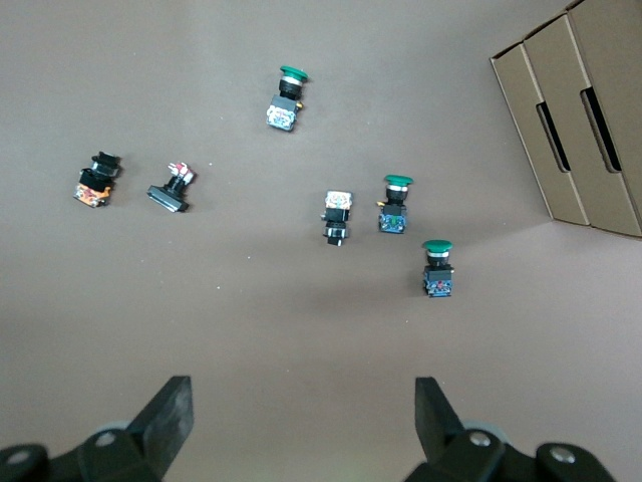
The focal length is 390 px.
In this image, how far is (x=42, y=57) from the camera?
1.755 feet

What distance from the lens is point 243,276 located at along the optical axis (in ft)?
1.918

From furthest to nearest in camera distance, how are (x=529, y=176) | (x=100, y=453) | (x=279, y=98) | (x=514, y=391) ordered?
(x=514, y=391)
(x=529, y=176)
(x=279, y=98)
(x=100, y=453)

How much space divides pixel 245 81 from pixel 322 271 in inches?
11.38

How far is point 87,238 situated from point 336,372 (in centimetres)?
43.1

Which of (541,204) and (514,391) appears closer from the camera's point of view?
(541,204)

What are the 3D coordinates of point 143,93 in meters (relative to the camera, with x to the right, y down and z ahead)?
(-0.252, -0.208, 0.540)

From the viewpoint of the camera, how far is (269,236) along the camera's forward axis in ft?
1.877

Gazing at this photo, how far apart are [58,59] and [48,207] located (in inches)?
8.25

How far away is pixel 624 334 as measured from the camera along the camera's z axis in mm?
583

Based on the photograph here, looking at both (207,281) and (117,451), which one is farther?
(207,281)

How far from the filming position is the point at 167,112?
0.544 meters

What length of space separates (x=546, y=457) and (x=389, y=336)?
51.0 centimetres

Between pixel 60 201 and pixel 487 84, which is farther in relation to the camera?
pixel 60 201

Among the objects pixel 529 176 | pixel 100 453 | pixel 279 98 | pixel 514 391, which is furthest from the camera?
pixel 514 391

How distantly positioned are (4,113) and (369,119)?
1.707 feet

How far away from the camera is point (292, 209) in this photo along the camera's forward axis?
0.564m

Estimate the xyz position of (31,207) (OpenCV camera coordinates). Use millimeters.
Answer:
(-436, -53, 574)

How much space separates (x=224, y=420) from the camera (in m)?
0.630

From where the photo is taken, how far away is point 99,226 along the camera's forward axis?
1.893 ft

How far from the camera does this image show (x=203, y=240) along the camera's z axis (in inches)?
22.68

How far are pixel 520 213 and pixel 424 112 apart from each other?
0.199 m

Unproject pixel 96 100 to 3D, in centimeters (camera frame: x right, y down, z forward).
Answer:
(-32.1, -20.0, 54.4)
